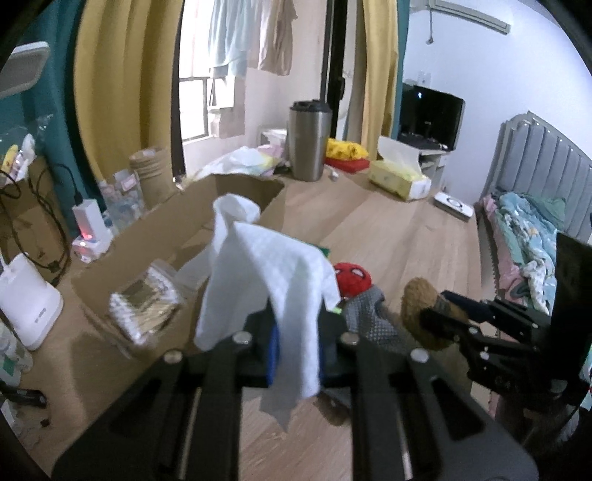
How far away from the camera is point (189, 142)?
184.4 centimetres

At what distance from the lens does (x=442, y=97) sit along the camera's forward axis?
3.958ft

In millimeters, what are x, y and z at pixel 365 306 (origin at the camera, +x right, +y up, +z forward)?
(65, -61, 193)

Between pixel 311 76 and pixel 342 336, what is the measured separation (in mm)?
1518

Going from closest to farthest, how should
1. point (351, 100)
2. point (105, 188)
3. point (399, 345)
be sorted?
point (399, 345)
point (105, 188)
point (351, 100)

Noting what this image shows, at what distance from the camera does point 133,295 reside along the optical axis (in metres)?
0.163

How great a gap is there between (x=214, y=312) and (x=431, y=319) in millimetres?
157

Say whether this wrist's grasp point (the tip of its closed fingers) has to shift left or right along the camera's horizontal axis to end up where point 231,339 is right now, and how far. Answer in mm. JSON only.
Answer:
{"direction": "left", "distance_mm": 23}

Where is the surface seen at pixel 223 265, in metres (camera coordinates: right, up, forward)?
(-0.041, -0.015, 0.126)

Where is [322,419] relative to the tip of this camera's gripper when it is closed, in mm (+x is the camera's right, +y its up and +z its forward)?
(22, -104, 1)

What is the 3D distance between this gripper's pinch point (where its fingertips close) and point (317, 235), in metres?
0.198

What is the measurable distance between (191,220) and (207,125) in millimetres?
2138

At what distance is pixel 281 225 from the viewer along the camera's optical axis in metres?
0.319

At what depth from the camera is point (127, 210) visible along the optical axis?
0.245m

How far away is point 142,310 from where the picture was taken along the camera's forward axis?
0.157 m

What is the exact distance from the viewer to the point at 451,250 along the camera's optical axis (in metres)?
0.305

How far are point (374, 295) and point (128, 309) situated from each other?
230 millimetres

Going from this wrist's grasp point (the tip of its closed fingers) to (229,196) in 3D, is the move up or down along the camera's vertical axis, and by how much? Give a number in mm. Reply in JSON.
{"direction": "up", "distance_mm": 64}

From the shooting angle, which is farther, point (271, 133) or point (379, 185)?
point (271, 133)

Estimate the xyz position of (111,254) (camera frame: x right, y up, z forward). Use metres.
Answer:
(-0.188, -0.016, 0.177)

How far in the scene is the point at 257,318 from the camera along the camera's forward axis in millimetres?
92

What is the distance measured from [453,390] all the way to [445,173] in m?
2.206

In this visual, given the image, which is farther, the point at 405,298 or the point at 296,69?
the point at 296,69

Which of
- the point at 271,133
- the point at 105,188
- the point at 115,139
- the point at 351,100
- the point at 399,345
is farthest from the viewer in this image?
the point at 271,133

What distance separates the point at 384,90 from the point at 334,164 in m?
0.496

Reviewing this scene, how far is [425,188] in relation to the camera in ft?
1.385
